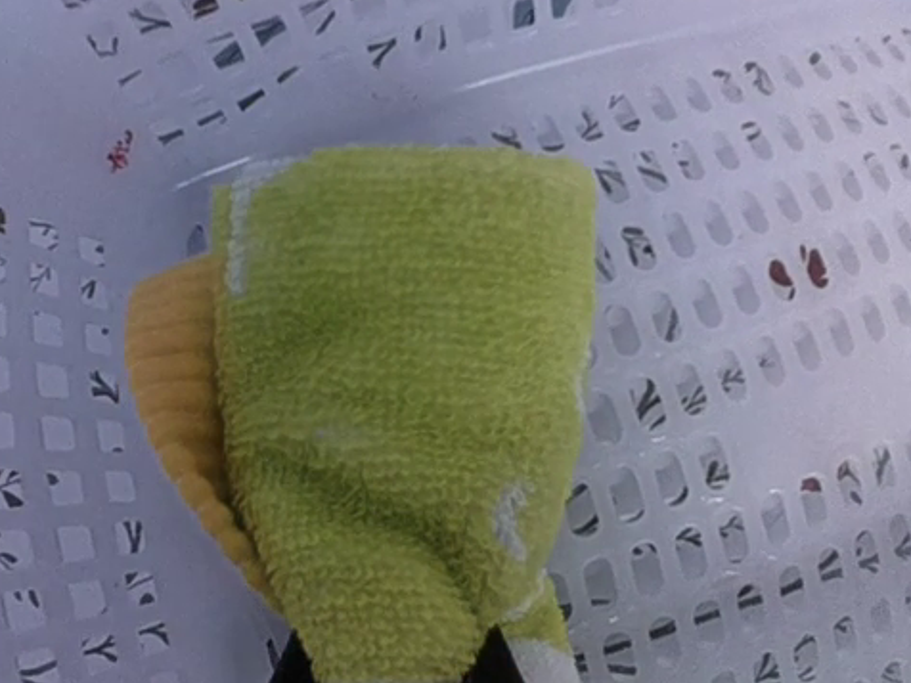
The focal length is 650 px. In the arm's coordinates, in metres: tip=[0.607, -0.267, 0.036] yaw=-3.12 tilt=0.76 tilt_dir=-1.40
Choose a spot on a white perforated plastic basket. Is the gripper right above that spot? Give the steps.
White perforated plastic basket: at (48, 33)
Going straight down, the gripper lands at: (418, 593)
Gap right in the image ≈ -0.070 m
Gap up in the image ≈ 0.108 m
Image right, in the arm's axes = (cos(yaw), sin(yaw)) = (cos(-3.12), sin(-3.12)) = (-1.000, -0.022)
Image up, in the arm's axes = (-sin(yaw), cos(yaw)) = (0.022, -1.000)
Move = gap right × image right + gap up × image up = -0.070 × (-1.000, -0.022) + 0.108 × (0.022, -1.000) = (0.072, -0.106) m
New position = tip + move = (0.607, -0.267) + (0.072, -0.106) = (0.679, -0.373) m
Length of the move = √(0.072² + (-0.106)²) = 0.128 m
Lined up (within 0.02 m)? 0.128 ≥ 0.02, so no
